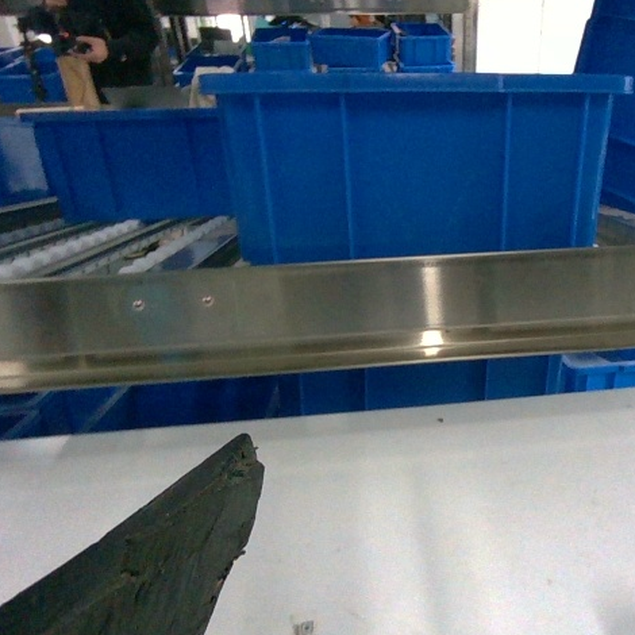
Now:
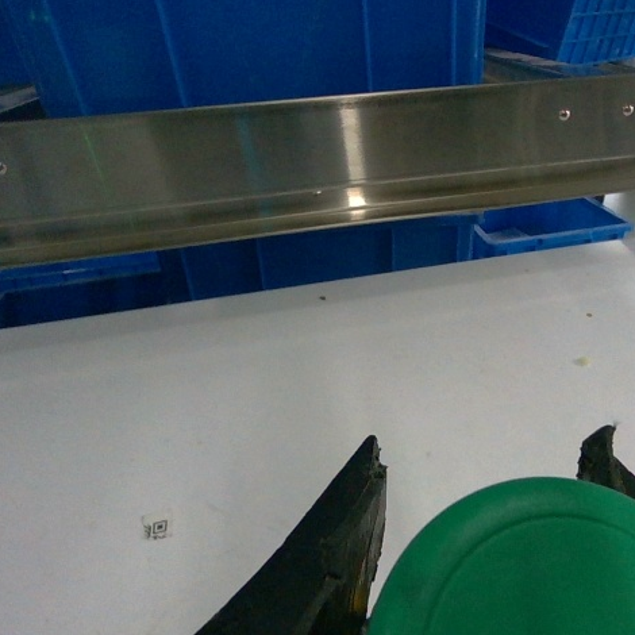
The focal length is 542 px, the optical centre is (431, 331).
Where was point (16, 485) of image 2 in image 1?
hidden
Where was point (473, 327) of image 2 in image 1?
[581, 458]
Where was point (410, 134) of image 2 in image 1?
[536, 285]
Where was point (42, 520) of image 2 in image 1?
hidden
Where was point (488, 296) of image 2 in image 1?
[593, 428]
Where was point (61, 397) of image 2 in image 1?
hidden
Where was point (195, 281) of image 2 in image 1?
[306, 392]
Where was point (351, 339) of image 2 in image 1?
[468, 461]
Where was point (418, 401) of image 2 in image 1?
[534, 527]
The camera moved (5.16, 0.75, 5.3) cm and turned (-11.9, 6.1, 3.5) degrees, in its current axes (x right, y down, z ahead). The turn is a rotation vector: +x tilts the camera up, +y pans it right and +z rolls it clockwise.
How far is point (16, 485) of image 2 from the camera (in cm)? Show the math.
Same point in image 1: hidden, so can't triangulate
Depth by eye ~ 35.0 cm
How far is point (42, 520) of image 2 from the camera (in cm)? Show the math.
Same point in image 1: hidden, so can't triangulate
Depth by eye ~ 33.0 cm
